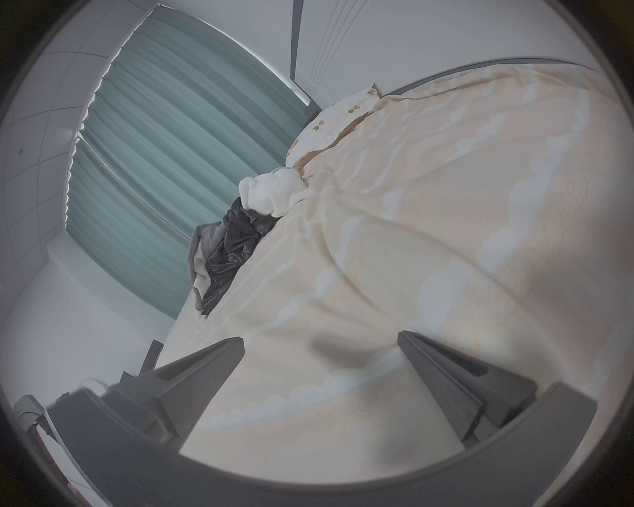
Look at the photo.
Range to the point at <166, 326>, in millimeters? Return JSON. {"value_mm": 2006}
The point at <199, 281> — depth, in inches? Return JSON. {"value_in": 14.3}
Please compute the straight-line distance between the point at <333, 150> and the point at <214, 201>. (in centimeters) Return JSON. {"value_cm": 148.2}
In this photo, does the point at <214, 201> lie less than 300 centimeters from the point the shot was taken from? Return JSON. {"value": true}
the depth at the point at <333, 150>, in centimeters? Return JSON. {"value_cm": 41.2}
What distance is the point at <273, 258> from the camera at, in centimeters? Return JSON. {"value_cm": 25.6}
